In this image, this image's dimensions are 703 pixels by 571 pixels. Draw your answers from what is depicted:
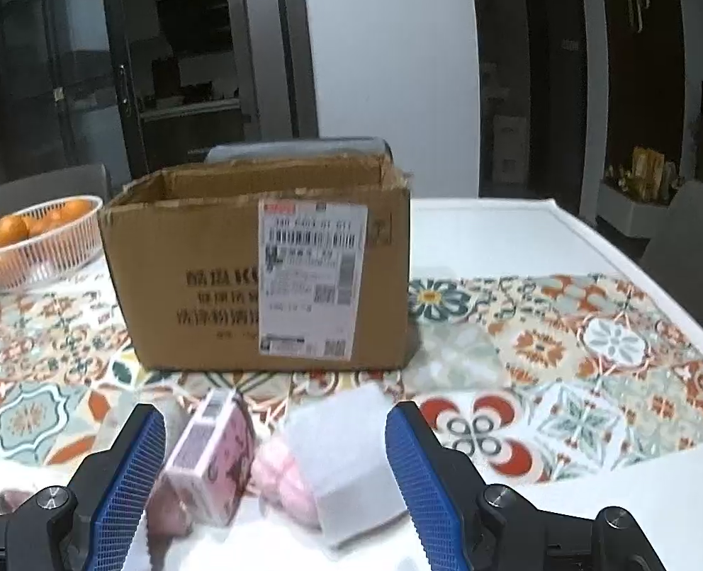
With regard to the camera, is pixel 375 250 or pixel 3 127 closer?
pixel 375 250

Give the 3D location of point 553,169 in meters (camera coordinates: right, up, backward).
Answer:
(1.563, 0.863, -2.994)

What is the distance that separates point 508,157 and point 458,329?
11.249 ft

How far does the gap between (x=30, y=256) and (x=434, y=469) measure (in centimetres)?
61.1

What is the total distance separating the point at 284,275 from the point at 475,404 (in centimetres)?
17.5

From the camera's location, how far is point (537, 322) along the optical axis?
0.41 meters

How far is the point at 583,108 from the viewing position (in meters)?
2.40

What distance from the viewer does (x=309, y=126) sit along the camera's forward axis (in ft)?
4.81

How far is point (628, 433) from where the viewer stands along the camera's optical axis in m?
0.28

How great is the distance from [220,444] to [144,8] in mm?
3903

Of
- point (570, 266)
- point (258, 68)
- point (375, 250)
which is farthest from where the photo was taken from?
point (258, 68)

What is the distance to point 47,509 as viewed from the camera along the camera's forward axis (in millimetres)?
59

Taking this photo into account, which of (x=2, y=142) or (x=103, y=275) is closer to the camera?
(x=103, y=275)

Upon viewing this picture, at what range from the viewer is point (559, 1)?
233.6cm

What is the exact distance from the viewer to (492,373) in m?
0.35

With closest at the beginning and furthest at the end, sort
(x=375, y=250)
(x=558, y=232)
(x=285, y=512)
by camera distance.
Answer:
(x=285, y=512) < (x=375, y=250) < (x=558, y=232)

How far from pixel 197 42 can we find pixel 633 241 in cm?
348.3

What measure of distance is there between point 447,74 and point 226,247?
1.36 metres

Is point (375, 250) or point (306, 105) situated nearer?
point (375, 250)

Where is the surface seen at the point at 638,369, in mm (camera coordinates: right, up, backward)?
(272, -74, -339)

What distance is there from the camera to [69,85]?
55.48 inches

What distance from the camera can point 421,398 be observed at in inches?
12.82

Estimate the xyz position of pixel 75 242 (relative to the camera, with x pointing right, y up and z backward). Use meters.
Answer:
(-0.399, 0.066, -0.545)
